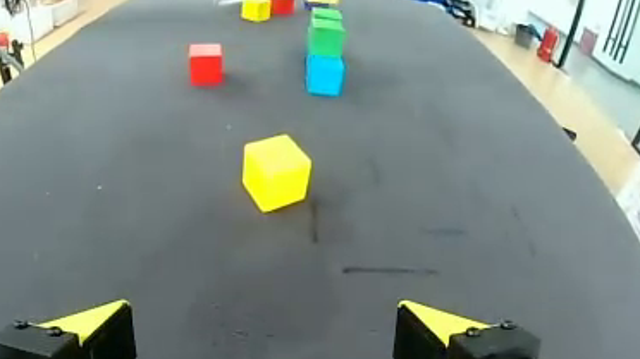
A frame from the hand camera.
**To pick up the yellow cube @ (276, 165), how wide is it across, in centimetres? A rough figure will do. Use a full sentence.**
Width-wise, the yellow cube @ (276, 165) comes in at 4 centimetres.

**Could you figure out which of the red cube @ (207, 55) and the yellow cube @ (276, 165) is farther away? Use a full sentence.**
Of the red cube @ (207, 55) and the yellow cube @ (276, 165), the more remote from the camera is the red cube.

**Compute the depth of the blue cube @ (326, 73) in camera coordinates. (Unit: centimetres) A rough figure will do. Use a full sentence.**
The blue cube @ (326, 73) appears at a camera distance of 32 centimetres.

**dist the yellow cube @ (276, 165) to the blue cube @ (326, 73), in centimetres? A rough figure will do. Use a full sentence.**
The blue cube @ (326, 73) lies at a distance from the yellow cube @ (276, 165) of about 16 centimetres.

